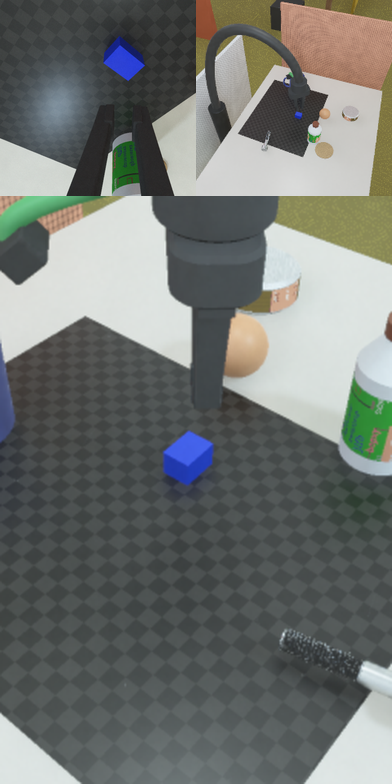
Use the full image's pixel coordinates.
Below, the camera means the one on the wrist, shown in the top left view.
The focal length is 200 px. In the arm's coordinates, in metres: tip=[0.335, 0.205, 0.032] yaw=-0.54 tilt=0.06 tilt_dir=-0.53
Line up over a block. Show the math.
Block: at (123, 59)
Going straight down, the gripper lands at: (121, 74)
Offset right in the image ~ 0.003 m
Offset up in the image ~ 0.017 m
Image right, in the arm's axes = (cos(yaw), sin(yaw)) = (cos(-0.54), sin(-0.54)) = (0.858, -0.514)
Image up, in the arm's axes = (-sin(yaw), cos(yaw)) = (0.514, 0.858)
Move = offset right * image right + offset up * image up = 0.003 * (0.858, -0.514) + 0.017 * (0.514, 0.858) = (0.011, 0.013) m
New position = tip + move = (0.335, 0.205) + (0.011, 0.013) = (0.346, 0.218) m
Length of the move = sqrt(0.011**2 + 0.013**2) = 0.017 m
Lined up to begin with (within 0.02 m)? 0.017 < 0.02, so yes
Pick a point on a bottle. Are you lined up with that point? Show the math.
Bottle: at (125, 167)
Going straight down, the gripper lands at: (121, 74)
Offset right in the image ~ 0.005 m
Offset up in the image ~ -0.118 m
Image right, in the arm's axes = (cos(yaw), sin(yaw)) = (cos(-0.54), sin(-0.54)) = (0.858, -0.514)
Image up, in the arm's axes = (-sin(yaw), cos(yaw)) = (0.514, 0.858)
Move = offset right * image right + offset up * image up = 0.005 * (0.858, -0.514) + (-0.118) * (0.514, 0.858) = (-0.056, -0.104) m
New position = tip + move = (0.335, 0.205) + (-0.056, -0.104) = (0.279, 0.101) m
Length of the move = sqrt((-0.056)**2 + (-0.104)**2) = 0.118 m
Lined up (within 0.02 m)? 0.118 >= 0.02, so no
